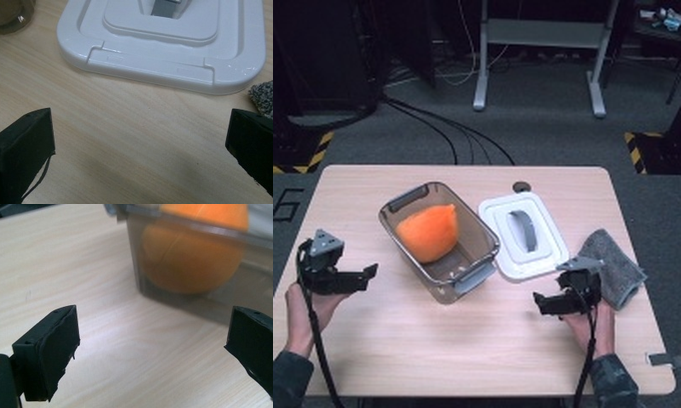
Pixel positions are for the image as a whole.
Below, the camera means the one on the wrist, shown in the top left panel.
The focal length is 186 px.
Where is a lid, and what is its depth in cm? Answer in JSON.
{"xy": [164, 47], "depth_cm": 15.1}
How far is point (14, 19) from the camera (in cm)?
16.8
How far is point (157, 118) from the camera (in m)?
0.131
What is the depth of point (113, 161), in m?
0.119
